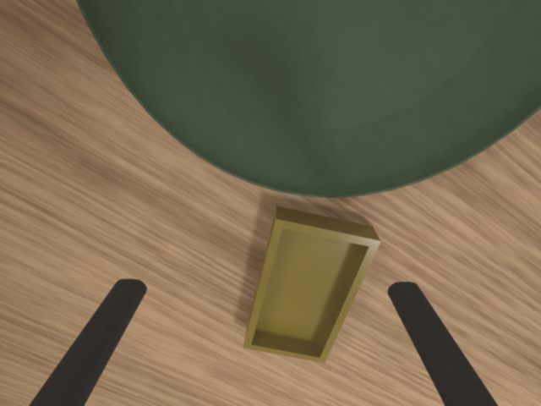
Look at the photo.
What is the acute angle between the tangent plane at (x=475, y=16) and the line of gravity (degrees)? 90 degrees
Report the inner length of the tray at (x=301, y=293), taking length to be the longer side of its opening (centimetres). 9 cm
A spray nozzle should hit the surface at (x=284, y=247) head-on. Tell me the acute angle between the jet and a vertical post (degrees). 0 degrees
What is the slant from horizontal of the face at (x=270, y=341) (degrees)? 90 degrees
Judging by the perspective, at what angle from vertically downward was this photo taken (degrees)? 25 degrees
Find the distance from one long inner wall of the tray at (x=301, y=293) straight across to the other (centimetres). 4 cm
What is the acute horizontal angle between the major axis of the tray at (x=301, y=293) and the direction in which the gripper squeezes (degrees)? 79 degrees
